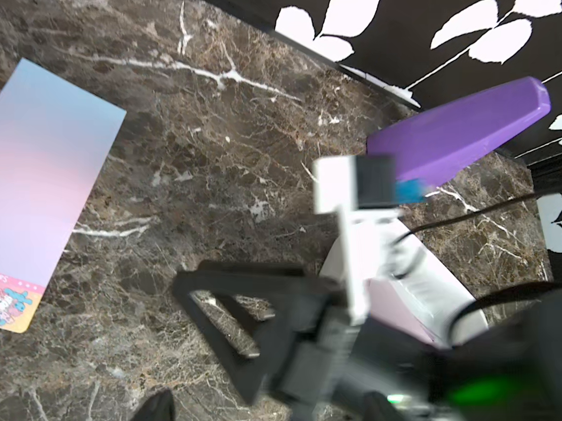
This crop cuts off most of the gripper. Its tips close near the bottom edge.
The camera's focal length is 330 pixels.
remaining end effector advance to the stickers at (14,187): 19.6cm
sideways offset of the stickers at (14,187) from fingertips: Left: 20.4cm
